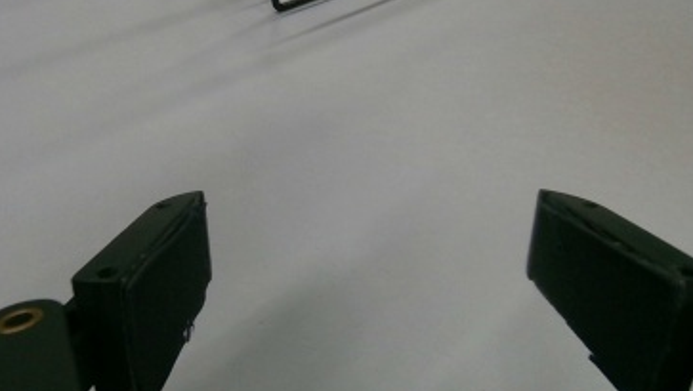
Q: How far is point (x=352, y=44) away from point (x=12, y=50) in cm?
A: My estimate is 17.8 centimeters.
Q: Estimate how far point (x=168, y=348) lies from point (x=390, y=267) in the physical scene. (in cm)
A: Best guess: 9.2 centimeters.
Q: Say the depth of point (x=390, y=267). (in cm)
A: About 15.3 centimeters from the camera.
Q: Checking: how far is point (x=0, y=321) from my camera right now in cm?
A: It's about 5.9 centimeters away.
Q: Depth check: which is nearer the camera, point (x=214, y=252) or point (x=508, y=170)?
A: Closer: point (x=214, y=252)
